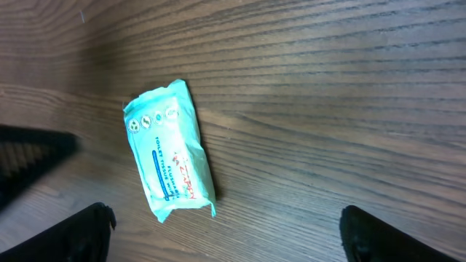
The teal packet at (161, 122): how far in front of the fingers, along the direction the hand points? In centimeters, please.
12.0 cm
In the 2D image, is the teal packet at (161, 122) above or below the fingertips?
above
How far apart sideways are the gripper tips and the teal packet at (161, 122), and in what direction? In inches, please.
2.4 in to the left
